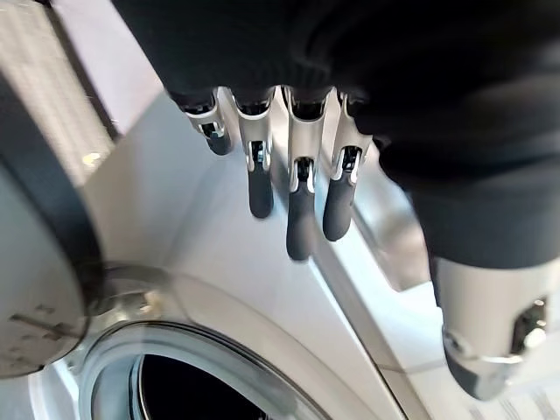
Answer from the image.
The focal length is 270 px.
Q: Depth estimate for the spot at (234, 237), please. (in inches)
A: 7.9 in
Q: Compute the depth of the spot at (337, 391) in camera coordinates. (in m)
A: 0.187 m
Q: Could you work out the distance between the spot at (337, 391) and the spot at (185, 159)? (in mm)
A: 200 mm
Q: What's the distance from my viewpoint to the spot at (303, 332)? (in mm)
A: 190 mm
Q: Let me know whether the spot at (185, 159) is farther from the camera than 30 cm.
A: Nope
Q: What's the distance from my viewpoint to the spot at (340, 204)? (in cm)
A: 15.4 cm
